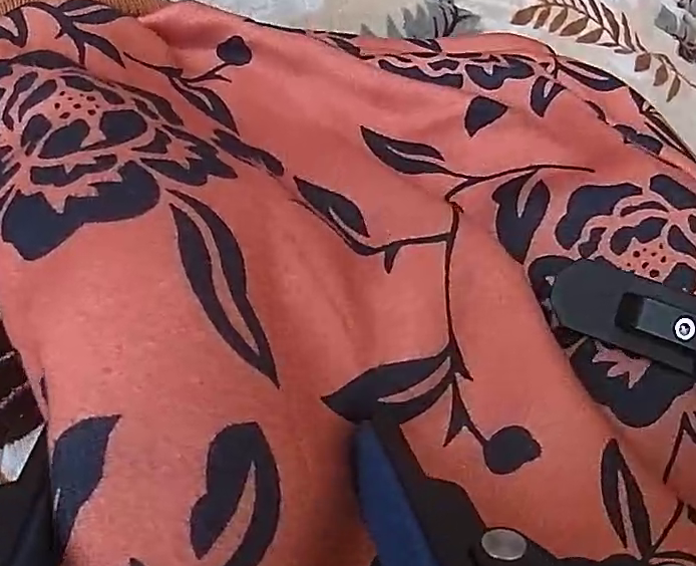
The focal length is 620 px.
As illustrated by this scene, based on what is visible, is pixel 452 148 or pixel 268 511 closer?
pixel 268 511

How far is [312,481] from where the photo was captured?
0.346 feet

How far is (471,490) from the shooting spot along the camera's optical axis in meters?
0.12

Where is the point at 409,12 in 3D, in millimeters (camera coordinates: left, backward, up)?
(-39, -312, 145)

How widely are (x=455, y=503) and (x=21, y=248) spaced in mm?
101

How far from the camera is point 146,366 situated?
102 millimetres

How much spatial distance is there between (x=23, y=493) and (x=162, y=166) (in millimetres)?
78

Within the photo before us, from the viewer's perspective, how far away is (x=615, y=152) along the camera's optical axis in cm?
17.5

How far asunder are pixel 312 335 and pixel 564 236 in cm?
8.5

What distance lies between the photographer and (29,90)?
141mm

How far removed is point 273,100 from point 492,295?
0.09 metres

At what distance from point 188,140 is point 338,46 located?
3.40 inches

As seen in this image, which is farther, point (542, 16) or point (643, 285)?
point (542, 16)

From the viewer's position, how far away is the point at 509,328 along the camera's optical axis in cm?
14.3

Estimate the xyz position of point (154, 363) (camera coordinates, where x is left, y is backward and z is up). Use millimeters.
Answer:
(33, -103, -14)

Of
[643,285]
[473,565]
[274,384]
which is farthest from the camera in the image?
[643,285]

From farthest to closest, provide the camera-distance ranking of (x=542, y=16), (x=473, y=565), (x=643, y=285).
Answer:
(x=542, y=16), (x=643, y=285), (x=473, y=565)

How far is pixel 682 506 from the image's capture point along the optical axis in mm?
129

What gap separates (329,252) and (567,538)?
82 mm

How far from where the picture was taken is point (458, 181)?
186 millimetres

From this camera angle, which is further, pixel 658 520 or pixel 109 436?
pixel 658 520

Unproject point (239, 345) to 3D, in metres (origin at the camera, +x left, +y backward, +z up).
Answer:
(0.020, -0.112, -0.012)

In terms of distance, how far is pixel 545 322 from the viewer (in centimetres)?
14.9
